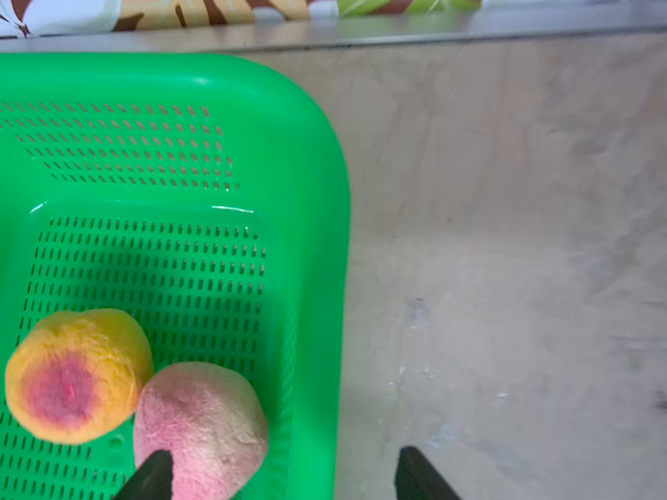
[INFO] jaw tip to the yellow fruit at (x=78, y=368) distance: 14.2 cm
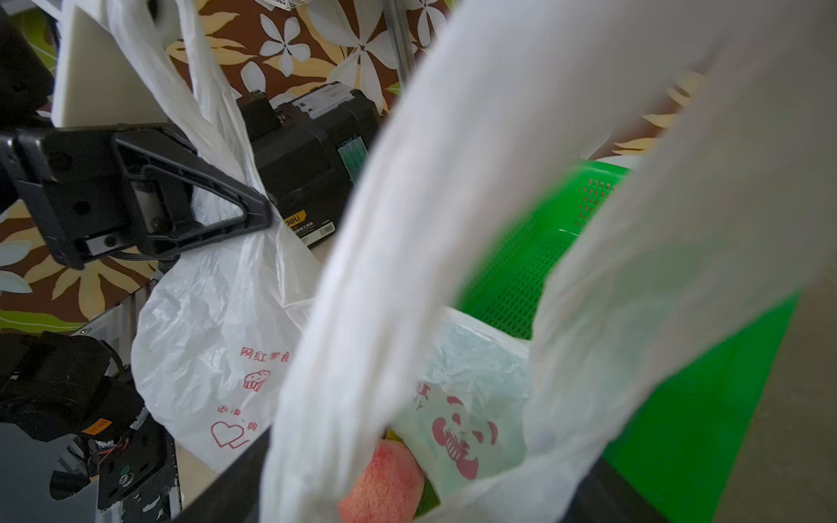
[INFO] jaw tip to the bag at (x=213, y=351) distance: 15.0 cm
